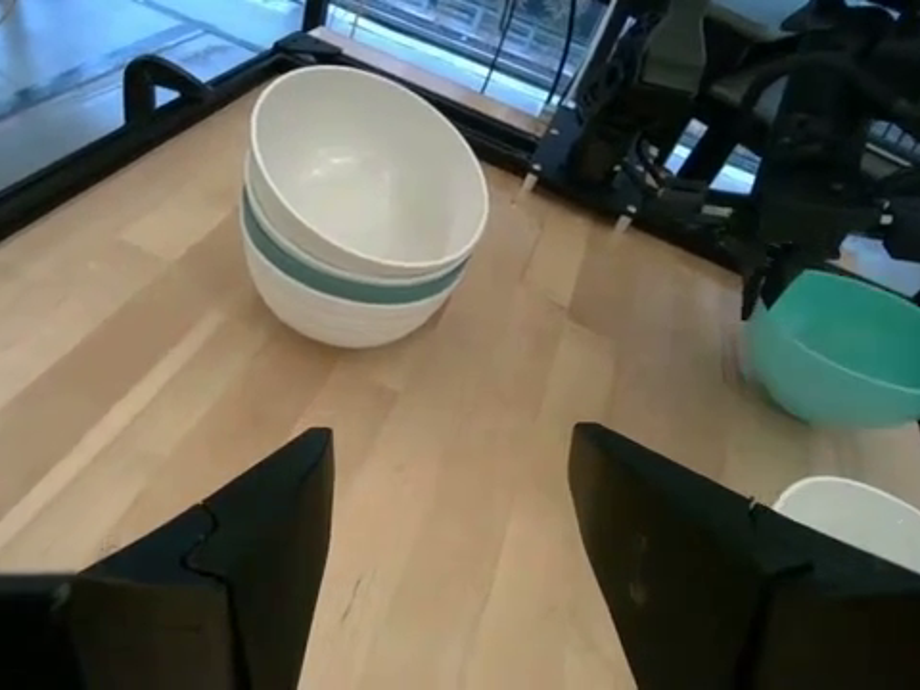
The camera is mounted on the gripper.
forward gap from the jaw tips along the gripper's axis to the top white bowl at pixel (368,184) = 34.0 cm.
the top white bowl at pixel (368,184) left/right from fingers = 2.2 cm to the left.
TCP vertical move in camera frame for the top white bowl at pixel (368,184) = Up.
